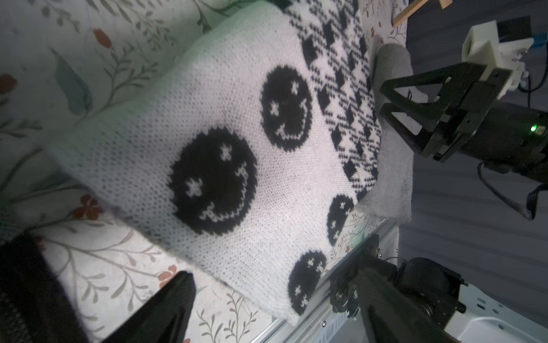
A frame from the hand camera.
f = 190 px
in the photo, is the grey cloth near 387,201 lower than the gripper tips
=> No.
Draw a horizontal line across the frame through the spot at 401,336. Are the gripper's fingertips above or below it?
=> The gripper's fingertips appear above the spot at 401,336 in the frame.
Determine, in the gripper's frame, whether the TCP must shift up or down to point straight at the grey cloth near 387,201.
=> It's down.
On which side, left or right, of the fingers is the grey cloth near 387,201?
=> Right for the grey cloth near 387,201.
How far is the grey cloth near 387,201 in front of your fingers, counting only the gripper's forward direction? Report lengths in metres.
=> The grey cloth near 387,201 is 0.229 m ahead.
